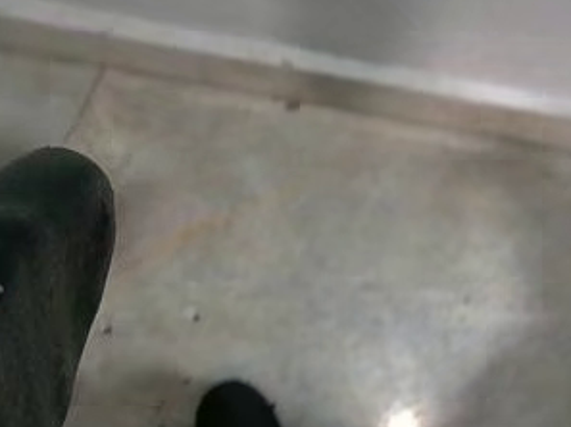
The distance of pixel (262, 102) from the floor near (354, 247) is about 16 cm.
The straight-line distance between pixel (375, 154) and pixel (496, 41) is 19 cm.
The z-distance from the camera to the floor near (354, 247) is 71 cm.
